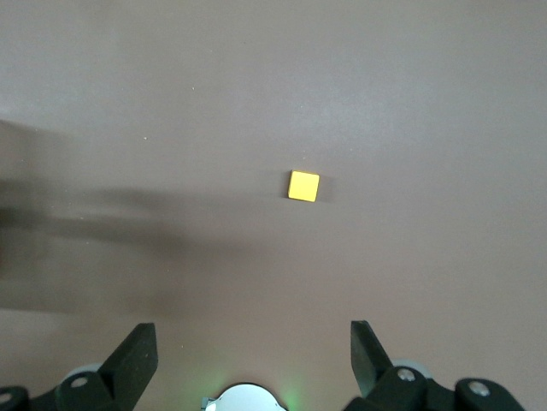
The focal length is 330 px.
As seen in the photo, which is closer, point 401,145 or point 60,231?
point 401,145

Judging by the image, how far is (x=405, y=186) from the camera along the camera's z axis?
0.654 meters

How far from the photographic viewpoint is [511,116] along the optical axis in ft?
2.046

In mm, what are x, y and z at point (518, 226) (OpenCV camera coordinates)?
(489, 40, 660)

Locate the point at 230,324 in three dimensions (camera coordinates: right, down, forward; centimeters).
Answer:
(-9.9, 25.5, 72.0)

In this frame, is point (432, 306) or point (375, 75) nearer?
point (375, 75)

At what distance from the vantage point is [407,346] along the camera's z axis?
2.348 feet

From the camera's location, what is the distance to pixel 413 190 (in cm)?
65.5

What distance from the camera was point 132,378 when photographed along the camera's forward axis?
0.124 metres

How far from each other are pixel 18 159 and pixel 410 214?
806 mm

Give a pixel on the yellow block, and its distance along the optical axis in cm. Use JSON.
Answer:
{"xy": [303, 187], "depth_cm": 61.5}

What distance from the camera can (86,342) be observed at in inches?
29.16

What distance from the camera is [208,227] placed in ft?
2.240

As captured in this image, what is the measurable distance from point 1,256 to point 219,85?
23.53 inches

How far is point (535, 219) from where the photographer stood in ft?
2.153

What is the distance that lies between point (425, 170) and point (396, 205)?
86 millimetres

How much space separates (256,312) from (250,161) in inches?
12.66
